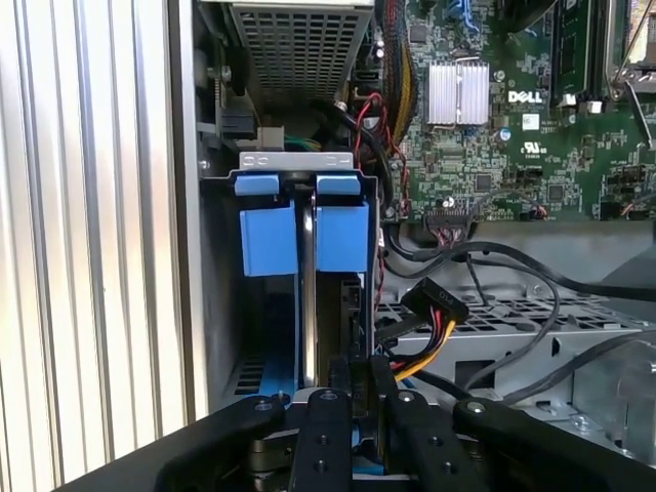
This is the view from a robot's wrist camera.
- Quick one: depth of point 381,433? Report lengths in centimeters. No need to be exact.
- Approx. 12 centimeters.
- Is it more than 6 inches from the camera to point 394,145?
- Yes.
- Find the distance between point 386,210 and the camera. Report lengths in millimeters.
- Approx. 292 millimeters.
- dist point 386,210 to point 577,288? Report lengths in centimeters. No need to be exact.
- Approx. 15 centimeters.
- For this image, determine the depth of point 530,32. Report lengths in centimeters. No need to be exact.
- Approx. 30 centimeters.
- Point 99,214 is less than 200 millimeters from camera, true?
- No.
